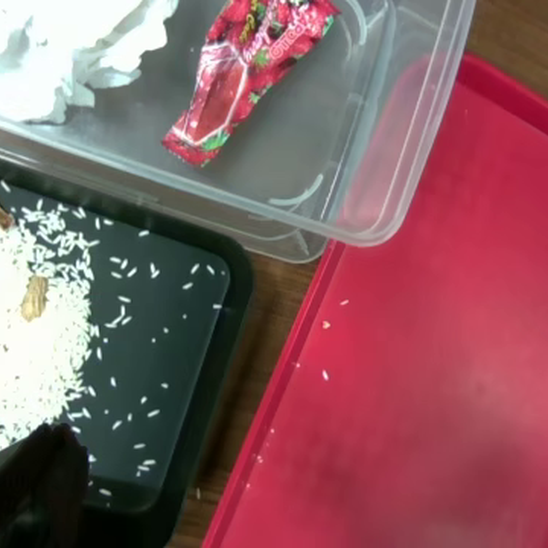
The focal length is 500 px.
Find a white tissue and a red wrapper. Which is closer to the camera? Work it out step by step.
White tissue: at (11, 58), depth ≈ 25.2 cm
Red wrapper: at (265, 32), depth ≈ 29.0 cm
Compare the depths: 25.2 < 29.0
Answer: white tissue
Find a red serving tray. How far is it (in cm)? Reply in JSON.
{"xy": [489, 332], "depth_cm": 35.5}
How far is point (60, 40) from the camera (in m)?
0.251
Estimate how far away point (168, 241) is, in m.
0.294
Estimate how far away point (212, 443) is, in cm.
30.5
